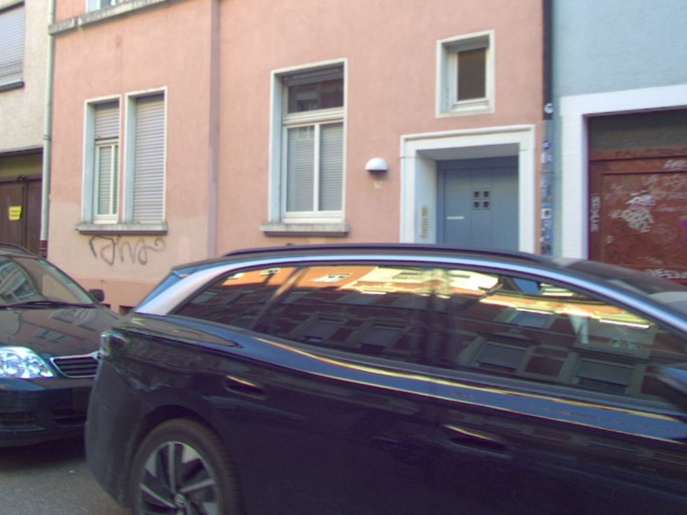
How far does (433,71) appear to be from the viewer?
7238mm

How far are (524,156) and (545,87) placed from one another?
68 centimetres

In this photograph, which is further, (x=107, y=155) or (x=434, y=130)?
(x=107, y=155)

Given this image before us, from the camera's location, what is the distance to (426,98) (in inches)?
287

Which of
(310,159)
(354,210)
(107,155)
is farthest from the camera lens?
(107,155)

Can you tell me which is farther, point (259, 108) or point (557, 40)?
point (259, 108)

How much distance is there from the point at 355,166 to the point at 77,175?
5.25 m

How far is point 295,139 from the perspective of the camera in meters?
8.73

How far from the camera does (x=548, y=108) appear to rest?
6.43 m

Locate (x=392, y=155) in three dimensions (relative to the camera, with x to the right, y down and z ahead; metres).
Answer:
(0.54, -1.12, 7.56)

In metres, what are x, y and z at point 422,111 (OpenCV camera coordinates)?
(0.86, -1.55, 7.34)

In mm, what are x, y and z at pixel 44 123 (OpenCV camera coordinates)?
(-5110, -2231, 11317)

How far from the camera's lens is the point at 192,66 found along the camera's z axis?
30.1 ft

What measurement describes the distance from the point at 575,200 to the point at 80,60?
8137 millimetres

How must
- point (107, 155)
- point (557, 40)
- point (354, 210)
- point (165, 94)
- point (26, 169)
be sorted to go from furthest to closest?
1. point (26, 169)
2. point (107, 155)
3. point (165, 94)
4. point (354, 210)
5. point (557, 40)

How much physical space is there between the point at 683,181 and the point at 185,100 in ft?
20.6

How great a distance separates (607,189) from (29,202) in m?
10.2

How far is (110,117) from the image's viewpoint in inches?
413

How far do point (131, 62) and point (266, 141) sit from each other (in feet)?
9.44

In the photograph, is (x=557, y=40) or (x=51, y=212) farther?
(x=51, y=212)

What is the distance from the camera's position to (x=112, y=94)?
1018 cm

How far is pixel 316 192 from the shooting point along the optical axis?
8.41 m

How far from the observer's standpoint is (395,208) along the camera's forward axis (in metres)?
7.53
